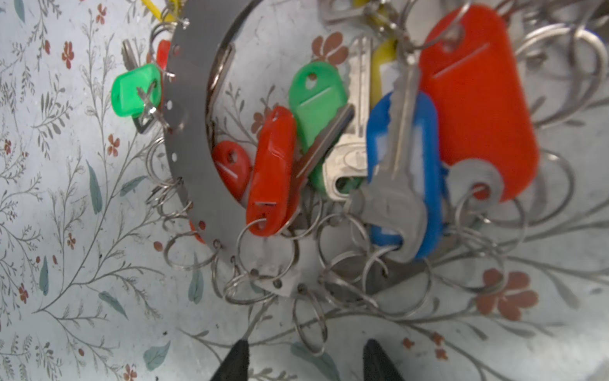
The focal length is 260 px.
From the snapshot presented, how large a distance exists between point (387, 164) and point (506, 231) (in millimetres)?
40

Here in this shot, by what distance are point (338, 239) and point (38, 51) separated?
27.0cm

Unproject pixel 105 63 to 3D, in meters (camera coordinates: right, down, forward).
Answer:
(-0.125, -0.074, 0.168)

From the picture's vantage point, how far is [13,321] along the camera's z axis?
0.823 ft

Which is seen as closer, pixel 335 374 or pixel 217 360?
pixel 335 374

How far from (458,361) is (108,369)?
221 mm

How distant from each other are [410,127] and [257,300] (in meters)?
0.091

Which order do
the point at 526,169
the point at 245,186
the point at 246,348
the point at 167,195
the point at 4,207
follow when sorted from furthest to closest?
the point at 4,207 > the point at 167,195 > the point at 245,186 > the point at 246,348 > the point at 526,169

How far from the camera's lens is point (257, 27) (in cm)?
11.7

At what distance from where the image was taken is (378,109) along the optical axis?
0.086m

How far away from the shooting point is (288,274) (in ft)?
0.355

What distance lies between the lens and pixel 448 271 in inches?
3.34

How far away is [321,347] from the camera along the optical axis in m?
0.105

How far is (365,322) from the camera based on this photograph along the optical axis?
9.7 centimetres

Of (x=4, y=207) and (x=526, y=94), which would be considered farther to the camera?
(x=4, y=207)

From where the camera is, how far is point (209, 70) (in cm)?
12.1

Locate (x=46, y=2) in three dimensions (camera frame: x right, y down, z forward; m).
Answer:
(-0.189, -0.128, 0.199)
